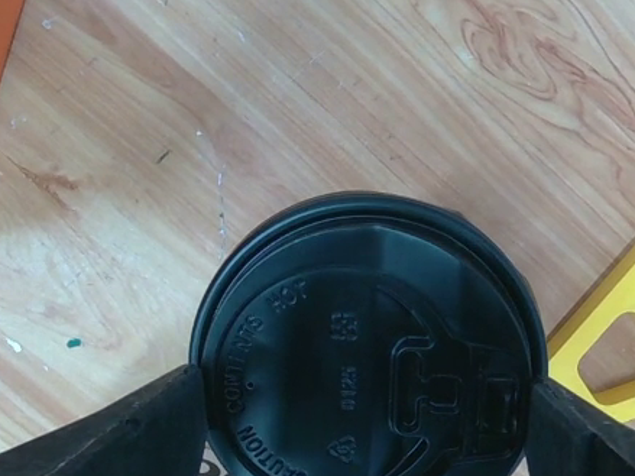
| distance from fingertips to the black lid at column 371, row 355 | 10 mm |
